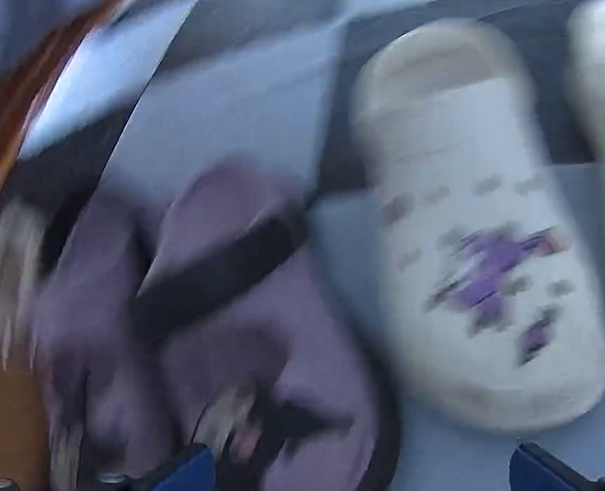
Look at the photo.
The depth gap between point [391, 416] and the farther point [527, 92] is 98 millimetres.
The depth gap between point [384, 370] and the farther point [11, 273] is 125 millimetres.
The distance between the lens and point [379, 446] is 217 millimetres.
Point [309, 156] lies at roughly 388 millimetres from the camera.
